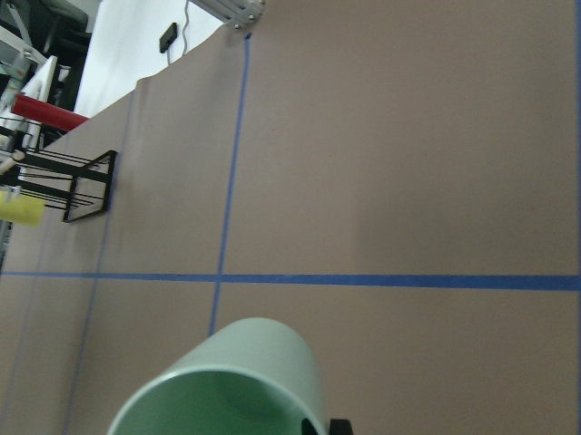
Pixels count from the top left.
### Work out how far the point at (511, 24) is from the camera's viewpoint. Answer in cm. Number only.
33.1

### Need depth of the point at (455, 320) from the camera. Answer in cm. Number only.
30.1

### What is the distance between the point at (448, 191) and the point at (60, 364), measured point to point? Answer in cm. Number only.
74.3

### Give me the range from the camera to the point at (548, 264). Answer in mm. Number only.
277

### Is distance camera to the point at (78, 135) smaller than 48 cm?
No.

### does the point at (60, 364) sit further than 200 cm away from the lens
No.

